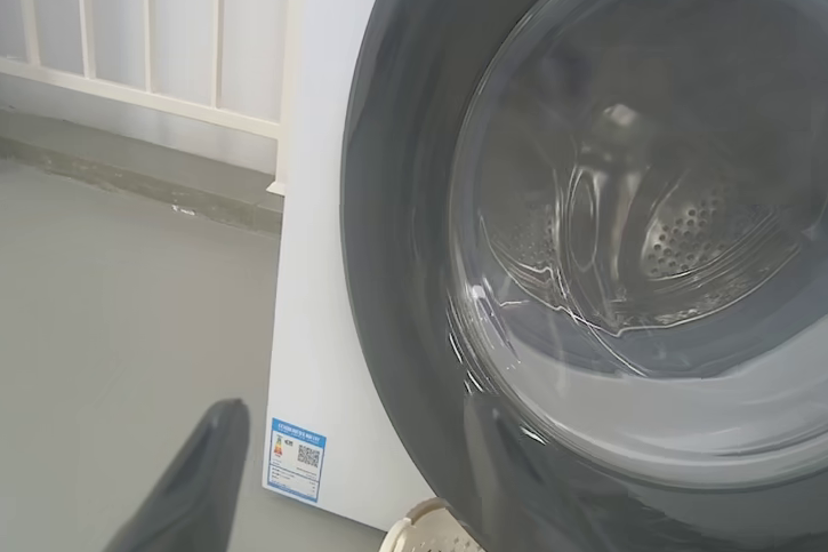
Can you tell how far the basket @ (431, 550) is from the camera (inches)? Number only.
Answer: 22.3
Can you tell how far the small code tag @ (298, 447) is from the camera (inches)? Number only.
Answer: 24.7
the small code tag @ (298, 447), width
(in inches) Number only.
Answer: 2.5
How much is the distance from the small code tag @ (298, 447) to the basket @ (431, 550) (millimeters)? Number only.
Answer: 176
